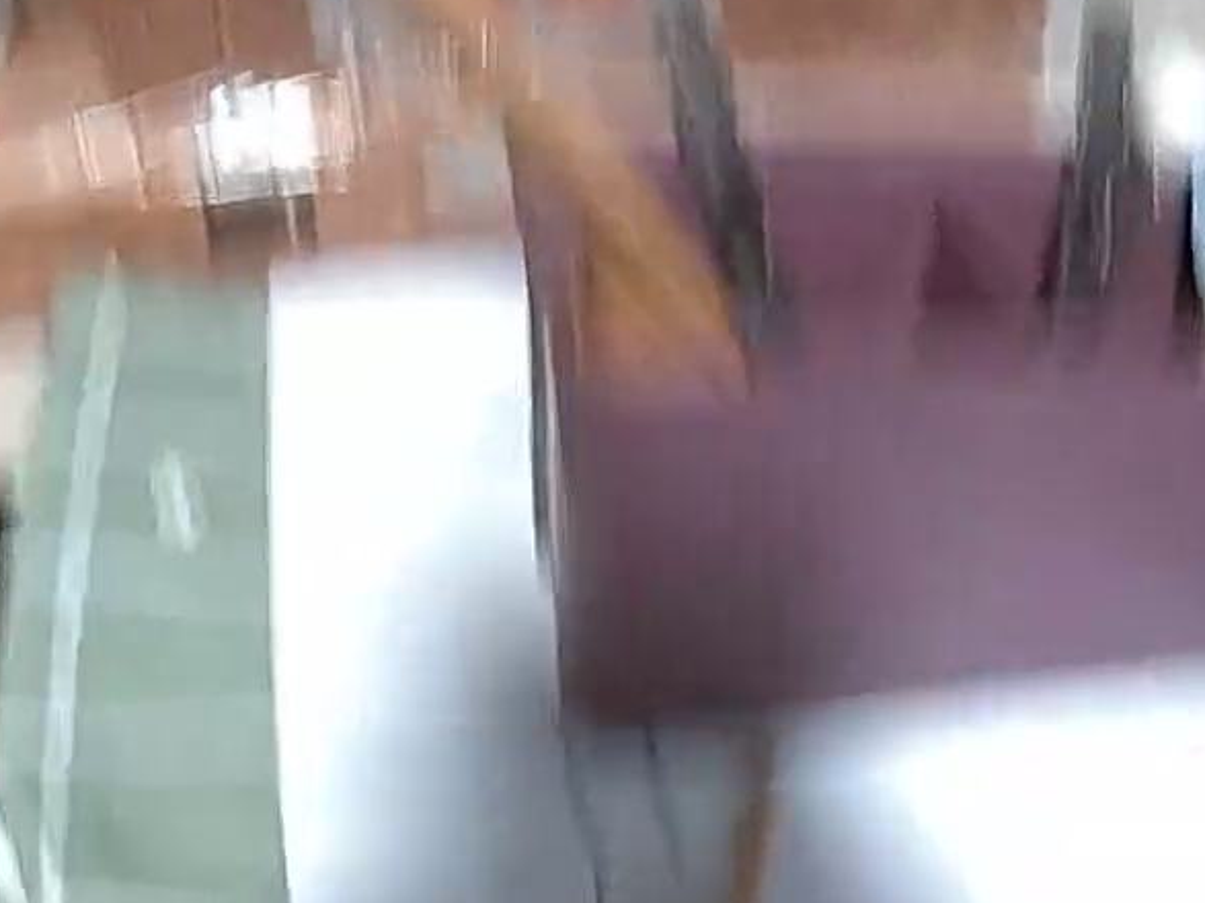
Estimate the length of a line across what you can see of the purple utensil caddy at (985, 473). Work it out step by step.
True size ~ 11.5 cm
Edges: (950, 155), (1008, 673)
Apparent size = sqrt((1008 - 950)**2 + (673 - 155)**2) = 521 px
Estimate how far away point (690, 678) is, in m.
0.256
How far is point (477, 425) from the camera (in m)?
0.331
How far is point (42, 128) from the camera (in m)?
0.308
